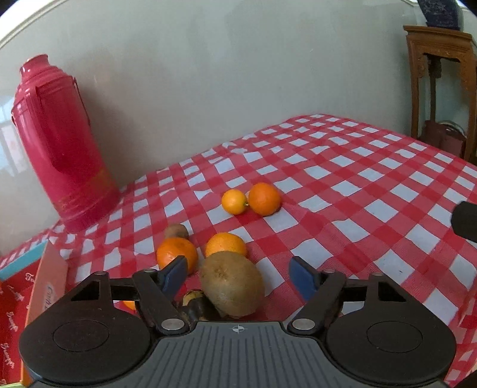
Quick check: width of the fuzzy brown oval kiwi at (231, 282)? 1.6 inches
How far does the glossy red plastic flask at (60, 143) sit from the smaller kiwi at (176, 230)? 10.4 inches
i need the depth for the fuzzy brown oval kiwi at (231, 282) 5.6 inches
